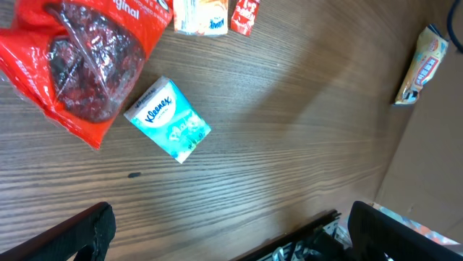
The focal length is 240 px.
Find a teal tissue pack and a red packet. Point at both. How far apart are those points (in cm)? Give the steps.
Teal tissue pack: at (163, 115), depth ≈ 21.1 cm
Red packet: at (244, 14), depth ≈ 25.9 cm
Offset in the image plane ≈ 13.8 cm
Depth offset = 25.9 − 21.1 = 4.8 cm
Total distance = √(offset in the image plane² + depth offset²) = √(13.8² + 4.8²) = 14.6 cm
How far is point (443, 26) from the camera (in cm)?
73.8
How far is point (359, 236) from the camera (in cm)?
8.7
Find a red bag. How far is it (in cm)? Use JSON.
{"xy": [77, 43], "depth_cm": 13.7}
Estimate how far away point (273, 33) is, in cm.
30.3
